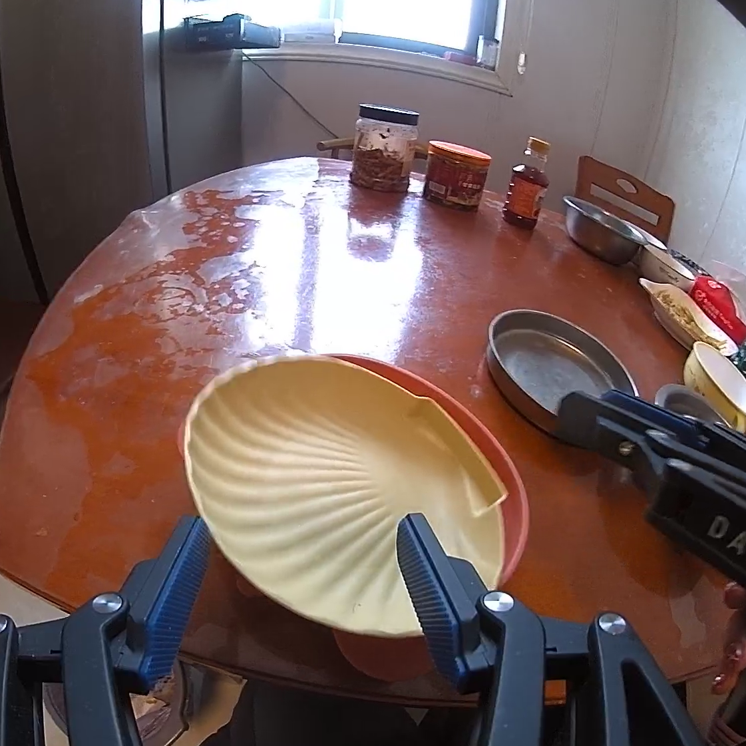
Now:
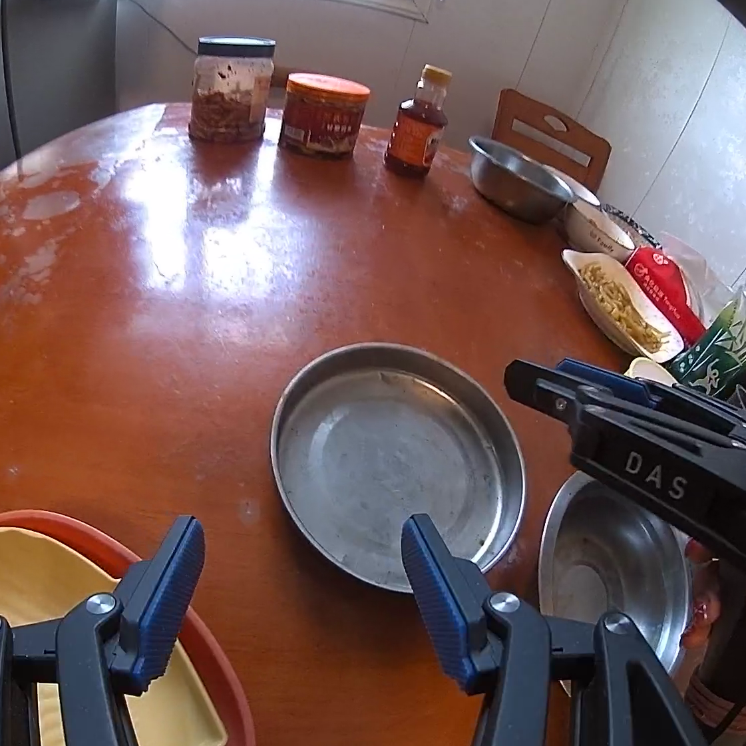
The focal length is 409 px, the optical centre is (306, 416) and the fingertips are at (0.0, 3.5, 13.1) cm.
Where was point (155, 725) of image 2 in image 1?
[439, 499]
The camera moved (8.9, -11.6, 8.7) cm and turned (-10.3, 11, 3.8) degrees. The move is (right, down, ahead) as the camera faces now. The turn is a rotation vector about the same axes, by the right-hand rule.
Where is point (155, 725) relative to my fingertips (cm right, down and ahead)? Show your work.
In image 1: (439, 499)
Lens distortion: too large to triangulate
Depth ≈ 12.0 cm
Right of the camera ≈ -6.0 cm
Down from the camera ≈ 12.3 cm
From the fingertips = (right, down, depth) - fingertips = (-6.0, 12.3, 12.0) - (0.0, 3.5, 13.1) = (-6.0, 8.8, -1.1) cm
Between the fingers? no
